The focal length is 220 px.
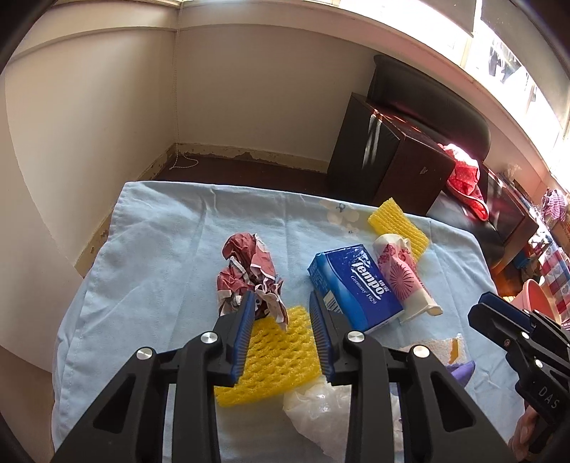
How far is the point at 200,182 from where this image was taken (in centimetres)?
105.4

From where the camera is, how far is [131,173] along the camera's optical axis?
0.817 meters

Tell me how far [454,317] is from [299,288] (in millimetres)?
189

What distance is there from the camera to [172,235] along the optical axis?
188mm

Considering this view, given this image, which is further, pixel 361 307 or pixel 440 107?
pixel 440 107

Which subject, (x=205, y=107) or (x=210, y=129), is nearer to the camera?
(x=205, y=107)

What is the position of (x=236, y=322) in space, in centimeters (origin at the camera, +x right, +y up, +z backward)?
(-1.9, -3.3, -8.6)

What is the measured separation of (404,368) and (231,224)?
19.1 cm

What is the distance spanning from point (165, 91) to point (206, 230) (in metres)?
1.122

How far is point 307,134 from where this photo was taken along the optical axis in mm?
1117

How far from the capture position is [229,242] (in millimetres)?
172

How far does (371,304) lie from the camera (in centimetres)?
15.0

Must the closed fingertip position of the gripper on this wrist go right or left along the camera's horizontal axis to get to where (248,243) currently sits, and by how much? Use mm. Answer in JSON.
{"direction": "left", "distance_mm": 27}

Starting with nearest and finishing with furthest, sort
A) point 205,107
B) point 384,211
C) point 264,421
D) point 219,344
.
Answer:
point 219,344, point 264,421, point 384,211, point 205,107

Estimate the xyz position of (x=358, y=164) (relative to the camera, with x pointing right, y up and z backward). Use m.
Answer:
(0.267, 0.274, -0.708)

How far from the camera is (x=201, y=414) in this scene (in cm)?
3.9

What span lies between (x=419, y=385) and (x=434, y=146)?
1.991ft

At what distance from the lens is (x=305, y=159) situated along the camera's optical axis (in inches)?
48.70

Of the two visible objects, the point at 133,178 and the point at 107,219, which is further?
the point at 133,178

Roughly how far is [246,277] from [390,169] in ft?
1.561

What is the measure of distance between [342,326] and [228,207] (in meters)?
0.174

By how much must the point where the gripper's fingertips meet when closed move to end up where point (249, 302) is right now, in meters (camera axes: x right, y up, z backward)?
(-0.016, 0.005, 0.026)

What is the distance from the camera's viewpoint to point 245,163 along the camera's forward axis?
1226 millimetres

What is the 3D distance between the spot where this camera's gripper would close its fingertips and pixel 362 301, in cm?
6.3

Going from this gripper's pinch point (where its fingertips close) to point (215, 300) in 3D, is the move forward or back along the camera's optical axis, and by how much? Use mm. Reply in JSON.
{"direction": "forward", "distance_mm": 31}

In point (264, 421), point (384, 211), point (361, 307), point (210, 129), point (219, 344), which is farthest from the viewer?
point (210, 129)

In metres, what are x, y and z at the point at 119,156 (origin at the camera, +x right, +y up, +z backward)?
(-0.689, 0.361, -0.688)
